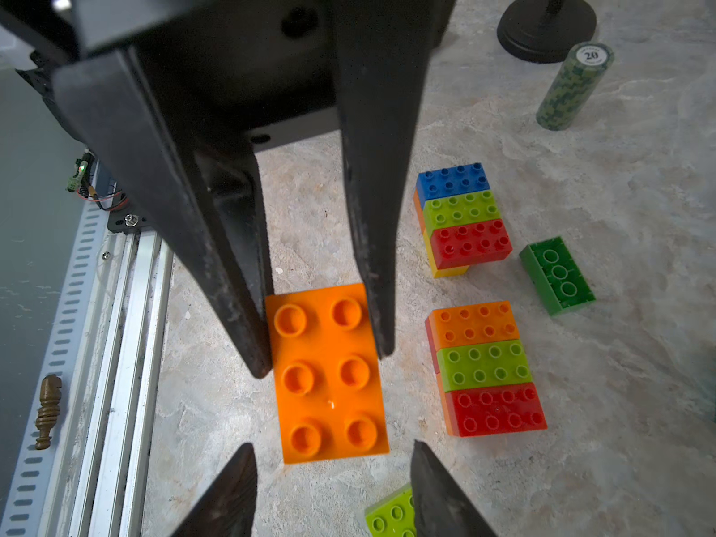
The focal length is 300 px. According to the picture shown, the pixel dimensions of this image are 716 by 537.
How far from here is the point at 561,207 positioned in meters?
0.367

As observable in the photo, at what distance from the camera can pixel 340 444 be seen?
0.297 ft

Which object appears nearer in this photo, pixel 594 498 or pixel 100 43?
pixel 100 43

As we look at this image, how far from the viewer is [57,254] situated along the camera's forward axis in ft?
1.152

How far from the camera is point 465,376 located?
25.1cm

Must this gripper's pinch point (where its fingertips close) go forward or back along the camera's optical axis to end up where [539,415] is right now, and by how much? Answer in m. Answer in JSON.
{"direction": "forward", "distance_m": 0.146}

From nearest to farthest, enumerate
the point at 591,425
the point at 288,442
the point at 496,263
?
the point at 288,442
the point at 591,425
the point at 496,263

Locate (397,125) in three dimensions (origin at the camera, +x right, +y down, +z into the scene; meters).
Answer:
(0.008, -0.028, 0.068)

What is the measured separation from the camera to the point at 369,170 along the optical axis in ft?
0.230

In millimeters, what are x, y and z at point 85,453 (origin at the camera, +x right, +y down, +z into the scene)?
(-267, 169, 260)

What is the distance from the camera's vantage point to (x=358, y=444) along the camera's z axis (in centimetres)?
9.0

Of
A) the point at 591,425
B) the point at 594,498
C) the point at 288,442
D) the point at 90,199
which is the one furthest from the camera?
the point at 90,199

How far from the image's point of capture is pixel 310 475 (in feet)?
0.833

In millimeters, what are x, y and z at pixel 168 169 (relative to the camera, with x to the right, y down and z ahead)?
(-42, -20, 64)

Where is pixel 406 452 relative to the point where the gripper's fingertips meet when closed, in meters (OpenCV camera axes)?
(0.050, 0.096, 0.172)

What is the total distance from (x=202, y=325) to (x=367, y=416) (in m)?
0.282

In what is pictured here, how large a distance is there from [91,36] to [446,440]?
31.0 cm

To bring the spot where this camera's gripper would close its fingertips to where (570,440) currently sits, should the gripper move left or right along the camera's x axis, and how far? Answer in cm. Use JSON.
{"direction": "right", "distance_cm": 18.9}

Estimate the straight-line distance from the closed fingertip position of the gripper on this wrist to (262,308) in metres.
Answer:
0.049

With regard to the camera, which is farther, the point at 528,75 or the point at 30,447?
the point at 528,75

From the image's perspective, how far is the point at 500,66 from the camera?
0.465 meters

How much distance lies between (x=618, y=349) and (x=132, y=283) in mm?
510

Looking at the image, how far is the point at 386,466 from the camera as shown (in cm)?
25.8

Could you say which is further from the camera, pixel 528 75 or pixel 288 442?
pixel 528 75

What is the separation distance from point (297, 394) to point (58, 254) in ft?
1.496

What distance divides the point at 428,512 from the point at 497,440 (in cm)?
23.5

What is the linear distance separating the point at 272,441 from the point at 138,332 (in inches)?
7.35
